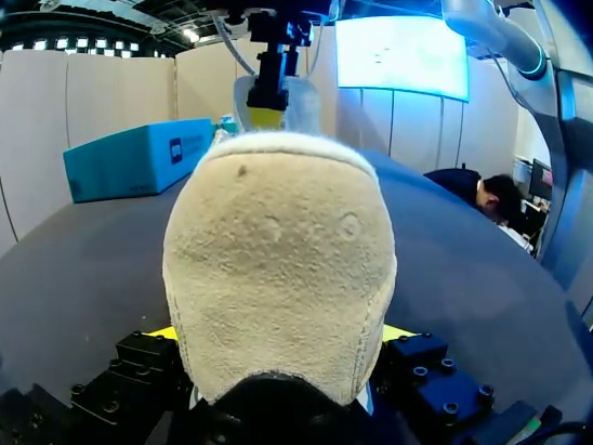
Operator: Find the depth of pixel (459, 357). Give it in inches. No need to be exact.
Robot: I'd estimate 4 inches.
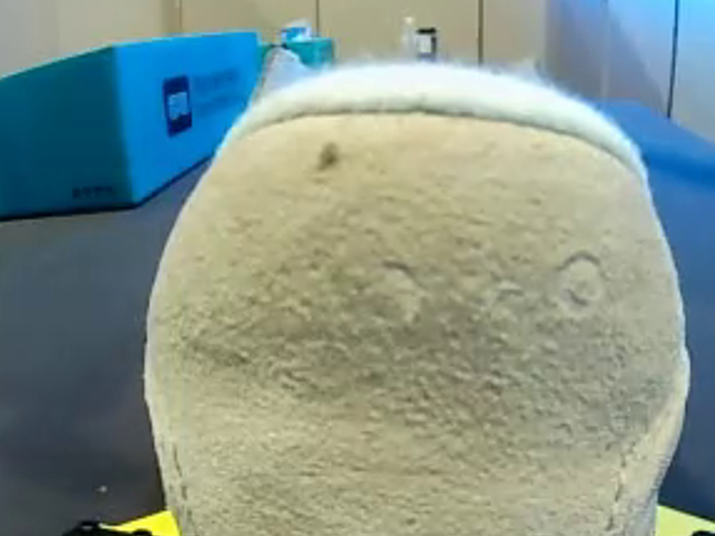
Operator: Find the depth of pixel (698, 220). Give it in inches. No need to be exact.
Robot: I'd estimate 13 inches.
